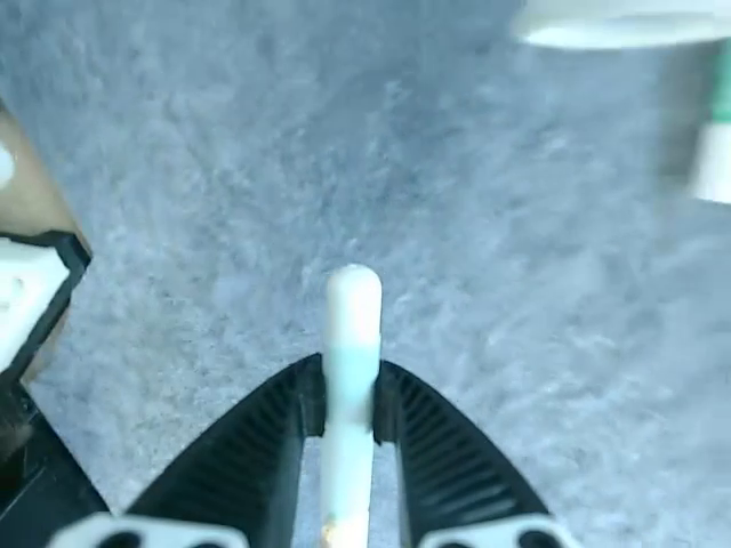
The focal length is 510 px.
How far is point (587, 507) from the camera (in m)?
0.212
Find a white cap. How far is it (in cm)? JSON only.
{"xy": [712, 171], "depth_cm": 15.7}
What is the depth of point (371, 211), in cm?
16.6
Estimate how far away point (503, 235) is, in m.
0.169
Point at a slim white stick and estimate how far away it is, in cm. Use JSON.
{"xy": [351, 359], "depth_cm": 11.6}
